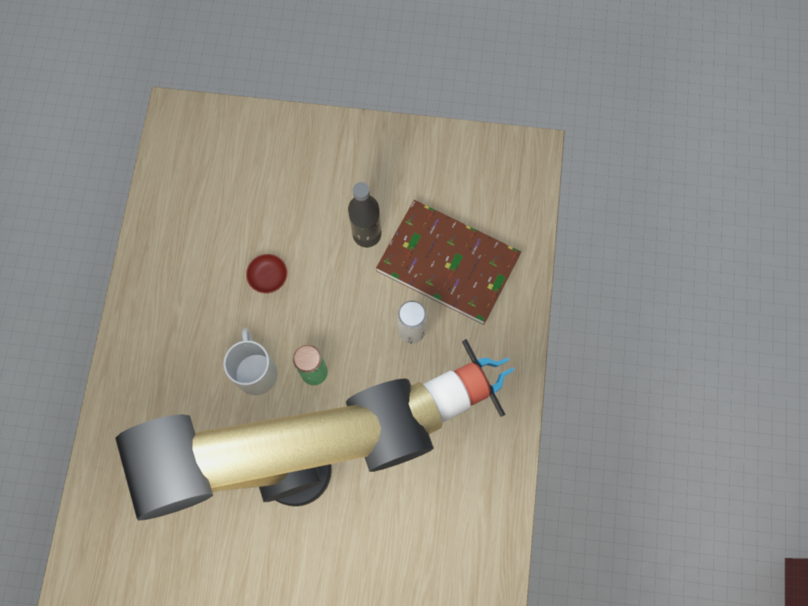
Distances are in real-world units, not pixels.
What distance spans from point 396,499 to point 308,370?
0.993 feet

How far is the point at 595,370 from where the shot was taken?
2.447 m

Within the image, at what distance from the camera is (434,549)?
64.84 inches

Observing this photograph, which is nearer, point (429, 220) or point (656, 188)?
point (429, 220)

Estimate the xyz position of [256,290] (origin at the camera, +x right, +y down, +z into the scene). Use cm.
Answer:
(-29.4, -2.4, 176.4)

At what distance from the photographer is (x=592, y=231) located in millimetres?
2558

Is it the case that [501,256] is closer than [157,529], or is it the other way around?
[157,529]

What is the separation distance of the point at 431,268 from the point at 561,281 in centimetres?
84.3

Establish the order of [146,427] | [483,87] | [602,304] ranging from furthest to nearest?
1. [483,87]
2. [602,304]
3. [146,427]

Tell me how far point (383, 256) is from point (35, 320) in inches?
48.72

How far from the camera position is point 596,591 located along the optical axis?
7.512 feet

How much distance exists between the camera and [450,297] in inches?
69.15

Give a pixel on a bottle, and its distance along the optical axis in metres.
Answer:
(364,216), 1.660 metres

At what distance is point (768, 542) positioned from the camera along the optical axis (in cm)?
232.0

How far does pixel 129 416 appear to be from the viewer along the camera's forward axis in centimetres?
171.8

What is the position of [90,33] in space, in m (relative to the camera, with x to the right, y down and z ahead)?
(-0.976, -0.838, 2.746)

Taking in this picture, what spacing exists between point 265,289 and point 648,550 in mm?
1262

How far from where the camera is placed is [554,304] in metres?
2.499

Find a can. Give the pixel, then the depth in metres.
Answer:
(412, 321), 1.628 metres
